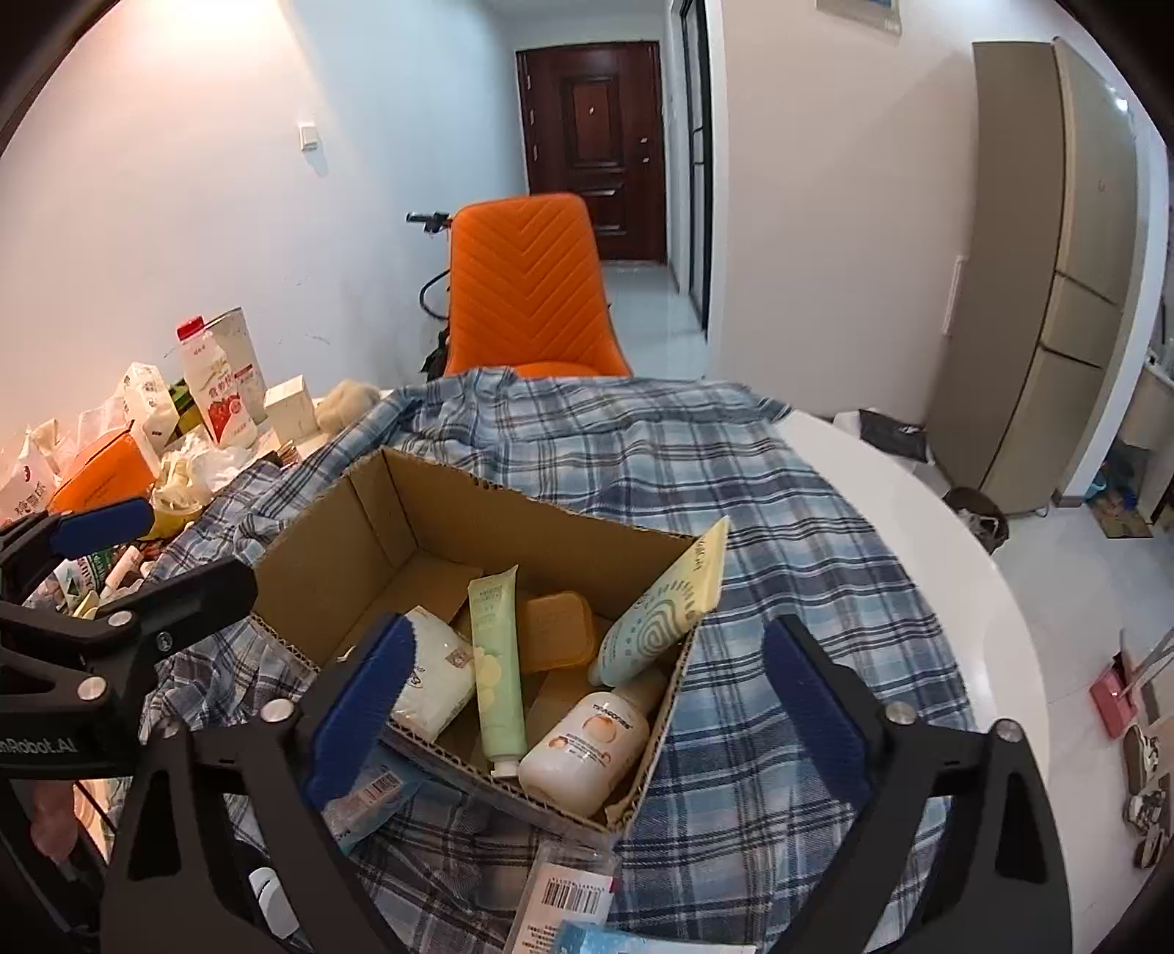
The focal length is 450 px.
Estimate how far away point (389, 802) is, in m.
0.169
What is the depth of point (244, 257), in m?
0.800
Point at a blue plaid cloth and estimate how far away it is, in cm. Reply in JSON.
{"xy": [771, 529], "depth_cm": 32.4}
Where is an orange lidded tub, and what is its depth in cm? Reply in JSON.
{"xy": [558, 632], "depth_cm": 23.2}
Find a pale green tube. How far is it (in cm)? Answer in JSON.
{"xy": [497, 672], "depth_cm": 20.9}
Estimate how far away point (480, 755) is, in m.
0.202
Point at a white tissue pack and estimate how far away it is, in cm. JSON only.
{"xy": [434, 672], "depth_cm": 20.4}
